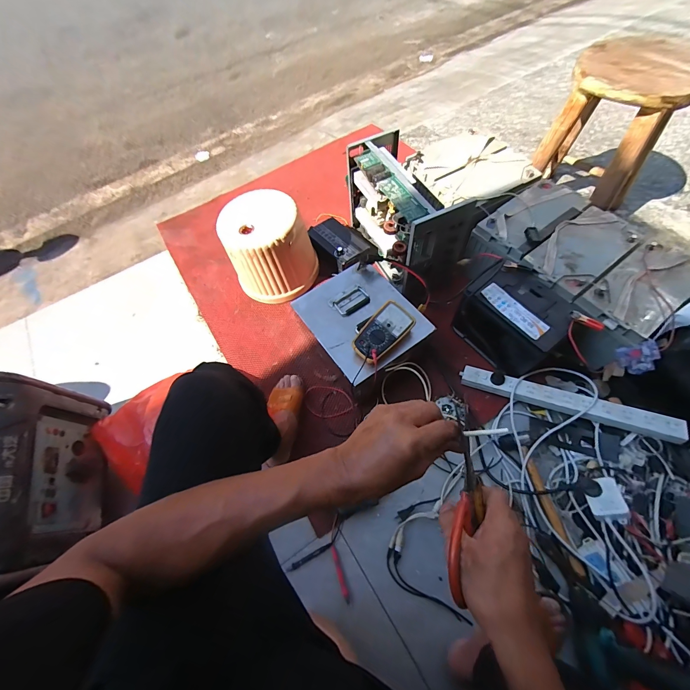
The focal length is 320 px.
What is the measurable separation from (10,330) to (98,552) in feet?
4.779

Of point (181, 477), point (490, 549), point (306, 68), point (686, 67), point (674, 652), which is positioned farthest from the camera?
point (306, 68)

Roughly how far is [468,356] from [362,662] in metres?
0.785

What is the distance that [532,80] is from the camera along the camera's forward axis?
1.646 m

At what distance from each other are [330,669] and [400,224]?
3.029 ft

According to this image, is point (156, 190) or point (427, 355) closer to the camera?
point (427, 355)

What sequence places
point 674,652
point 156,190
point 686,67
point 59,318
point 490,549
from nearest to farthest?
point 490,549
point 674,652
point 686,67
point 59,318
point 156,190

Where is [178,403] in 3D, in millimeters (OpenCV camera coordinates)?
(-218, 77, 416)

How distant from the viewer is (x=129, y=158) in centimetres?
156.0

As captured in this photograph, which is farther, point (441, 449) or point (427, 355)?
point (427, 355)

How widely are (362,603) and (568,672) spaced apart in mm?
439

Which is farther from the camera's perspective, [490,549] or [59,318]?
[59,318]

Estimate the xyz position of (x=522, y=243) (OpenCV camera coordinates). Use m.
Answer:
(0.496, -0.283, 0.882)

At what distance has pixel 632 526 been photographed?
68.5 centimetres

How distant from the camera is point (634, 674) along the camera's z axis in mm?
593

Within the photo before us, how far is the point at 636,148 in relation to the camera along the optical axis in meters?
0.874

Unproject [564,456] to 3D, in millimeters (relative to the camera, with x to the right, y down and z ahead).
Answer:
(561, 284, 808)

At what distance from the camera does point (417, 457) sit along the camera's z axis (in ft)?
1.017

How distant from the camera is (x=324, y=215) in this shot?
1.258 meters

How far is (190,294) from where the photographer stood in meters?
1.112

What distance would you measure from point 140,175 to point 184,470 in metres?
1.648

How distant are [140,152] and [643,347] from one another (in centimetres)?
214.4

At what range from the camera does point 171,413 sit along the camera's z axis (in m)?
0.408
